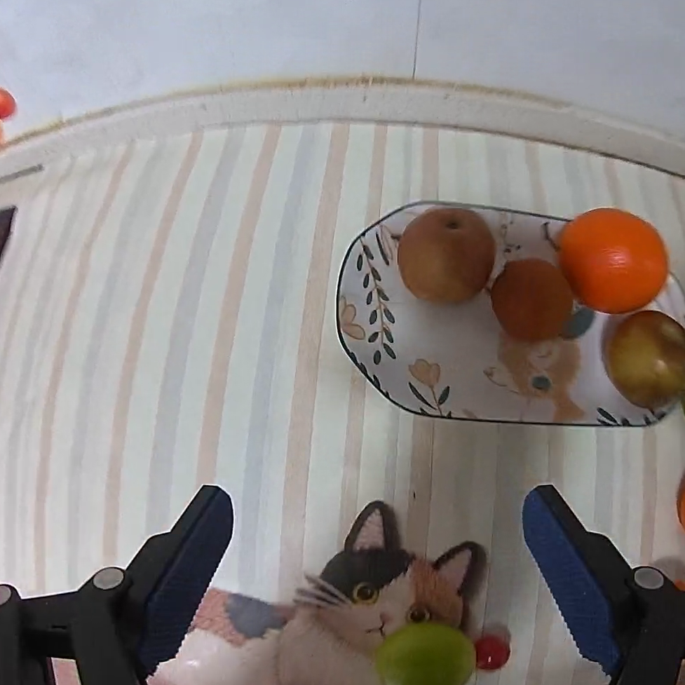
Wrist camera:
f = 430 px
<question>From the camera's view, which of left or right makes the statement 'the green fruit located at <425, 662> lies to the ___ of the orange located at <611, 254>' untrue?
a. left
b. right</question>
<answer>b</answer>
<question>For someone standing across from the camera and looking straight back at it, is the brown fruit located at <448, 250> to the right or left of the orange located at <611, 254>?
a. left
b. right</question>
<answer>b</answer>
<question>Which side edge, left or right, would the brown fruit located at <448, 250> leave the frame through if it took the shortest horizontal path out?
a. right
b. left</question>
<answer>a</answer>
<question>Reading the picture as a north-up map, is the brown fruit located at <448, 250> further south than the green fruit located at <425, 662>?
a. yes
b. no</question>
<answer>b</answer>
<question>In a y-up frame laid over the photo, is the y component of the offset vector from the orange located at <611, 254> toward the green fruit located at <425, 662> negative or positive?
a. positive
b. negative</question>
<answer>b</answer>
